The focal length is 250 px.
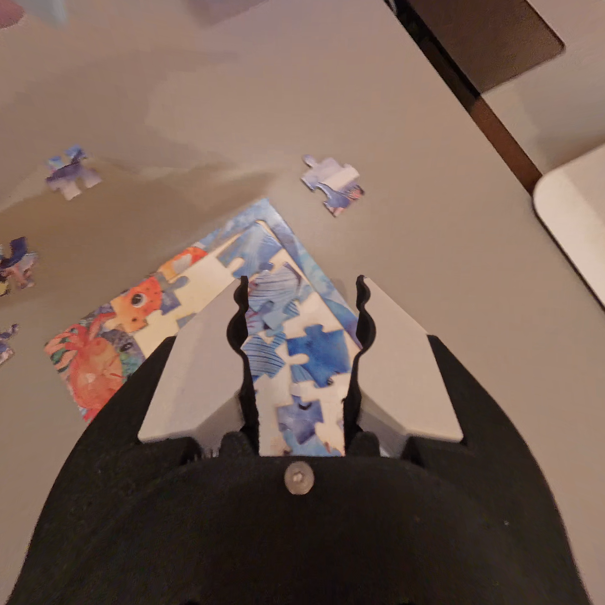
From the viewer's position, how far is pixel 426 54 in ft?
0.807

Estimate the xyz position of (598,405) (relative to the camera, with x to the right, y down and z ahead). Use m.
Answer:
(0.216, 0.075, 0.185)

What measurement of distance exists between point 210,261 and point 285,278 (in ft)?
0.213

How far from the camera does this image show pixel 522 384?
189 millimetres

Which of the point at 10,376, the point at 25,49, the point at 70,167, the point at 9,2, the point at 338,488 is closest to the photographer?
the point at 338,488

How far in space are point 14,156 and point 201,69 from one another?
0.625 ft

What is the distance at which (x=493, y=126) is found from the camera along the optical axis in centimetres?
22.5

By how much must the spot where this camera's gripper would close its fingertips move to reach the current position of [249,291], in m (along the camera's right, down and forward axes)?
(-0.044, 0.006, 0.056)

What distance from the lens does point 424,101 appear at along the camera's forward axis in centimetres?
22.9

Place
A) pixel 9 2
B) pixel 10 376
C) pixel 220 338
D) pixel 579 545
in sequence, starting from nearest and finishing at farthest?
pixel 220 338, pixel 9 2, pixel 579 545, pixel 10 376

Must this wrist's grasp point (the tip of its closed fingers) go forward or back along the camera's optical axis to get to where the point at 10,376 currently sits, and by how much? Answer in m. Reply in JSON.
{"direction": "forward", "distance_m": 0.050}

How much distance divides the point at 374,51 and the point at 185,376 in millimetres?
323

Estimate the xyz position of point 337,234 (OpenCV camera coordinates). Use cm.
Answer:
(2.9, -5.7, 21.3)

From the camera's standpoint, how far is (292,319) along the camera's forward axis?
203 mm

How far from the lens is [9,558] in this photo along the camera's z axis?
0.182 metres

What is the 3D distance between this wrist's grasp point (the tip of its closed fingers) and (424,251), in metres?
0.117

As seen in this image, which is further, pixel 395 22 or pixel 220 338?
pixel 395 22

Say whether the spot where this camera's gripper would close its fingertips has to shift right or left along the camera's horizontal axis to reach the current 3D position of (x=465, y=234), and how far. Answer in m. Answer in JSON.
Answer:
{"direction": "right", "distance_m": 0.134}

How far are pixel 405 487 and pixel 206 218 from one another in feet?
0.741

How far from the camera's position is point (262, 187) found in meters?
0.222

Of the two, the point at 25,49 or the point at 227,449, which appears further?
the point at 25,49

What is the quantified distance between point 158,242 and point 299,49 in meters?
0.226

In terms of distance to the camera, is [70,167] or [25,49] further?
[25,49]

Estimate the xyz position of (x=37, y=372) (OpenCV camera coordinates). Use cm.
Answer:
(-21.1, 5.6, 20.2)

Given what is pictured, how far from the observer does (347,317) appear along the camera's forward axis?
0.202 m

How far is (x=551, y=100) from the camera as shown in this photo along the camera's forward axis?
0.740 feet

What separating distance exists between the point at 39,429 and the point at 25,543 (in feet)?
0.253
